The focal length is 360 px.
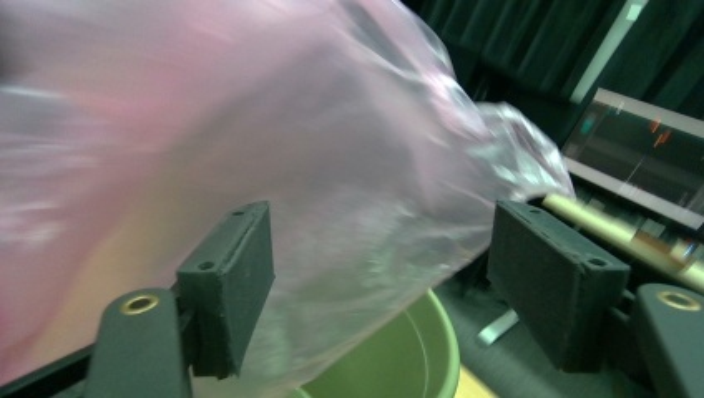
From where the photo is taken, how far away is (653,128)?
153.9 cm

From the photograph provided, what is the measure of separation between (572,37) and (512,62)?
1.325 ft

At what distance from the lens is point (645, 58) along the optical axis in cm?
193.4

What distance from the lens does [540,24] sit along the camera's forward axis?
2.578 metres

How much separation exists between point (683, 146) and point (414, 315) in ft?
5.913

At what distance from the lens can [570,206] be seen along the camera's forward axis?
4.632 ft

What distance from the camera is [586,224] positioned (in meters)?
1.375

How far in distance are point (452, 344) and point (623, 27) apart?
2.658m

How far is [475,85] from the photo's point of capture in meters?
1.745

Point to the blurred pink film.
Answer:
(332,166)

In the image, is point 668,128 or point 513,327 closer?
point 668,128

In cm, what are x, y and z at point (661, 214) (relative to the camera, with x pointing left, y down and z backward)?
(-130.0, 6.7, -150.0)

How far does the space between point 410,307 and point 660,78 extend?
2.346 m

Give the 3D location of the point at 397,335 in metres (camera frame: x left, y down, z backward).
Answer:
(-0.040, 0.118, -0.311)

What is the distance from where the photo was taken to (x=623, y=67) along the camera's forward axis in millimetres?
1998

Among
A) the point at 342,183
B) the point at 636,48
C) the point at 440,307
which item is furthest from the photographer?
the point at 636,48

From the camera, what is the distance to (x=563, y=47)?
2.462 metres
